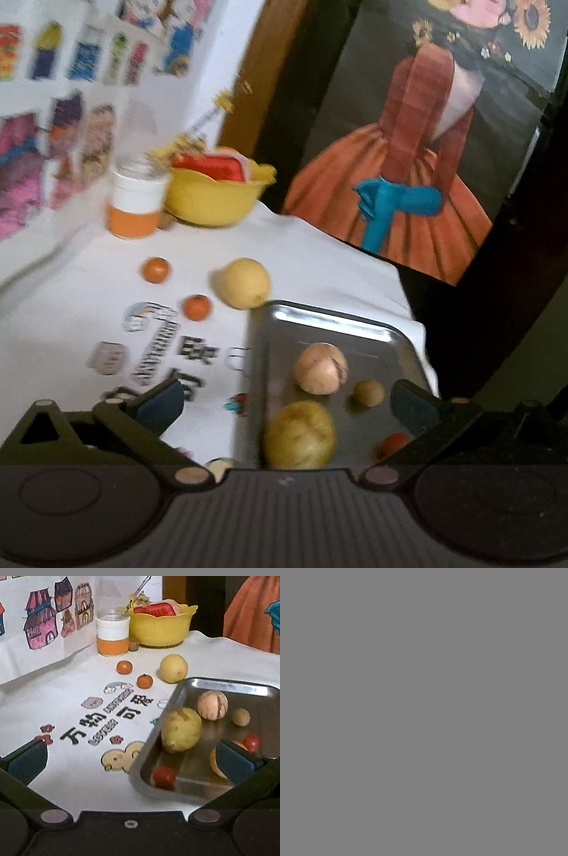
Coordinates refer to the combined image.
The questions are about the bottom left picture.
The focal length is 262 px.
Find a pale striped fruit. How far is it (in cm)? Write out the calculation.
Position in the image: (212, 705)
Edge pixels: (212, 690), (212, 721)
Apparent span = 721 - 690 = 31 px
Actual span ≈ 4.5 cm
Distance = focal length × actual span / apparent span = 262 × 4.5 / 31 = 38.0 cm
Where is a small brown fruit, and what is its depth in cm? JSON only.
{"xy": [240, 717], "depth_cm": 36.1}
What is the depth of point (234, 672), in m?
0.547
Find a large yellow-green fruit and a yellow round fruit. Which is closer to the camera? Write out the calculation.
Large yellow-green fruit: pixel (181, 729), depth ≈ 30.3 cm
Yellow round fruit: pixel (174, 668), depth ≈ 48.3 cm
Comparison: 30.3 < 48.3
Closer: large yellow-green fruit
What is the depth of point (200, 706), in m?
0.387
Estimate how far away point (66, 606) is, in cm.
50.8
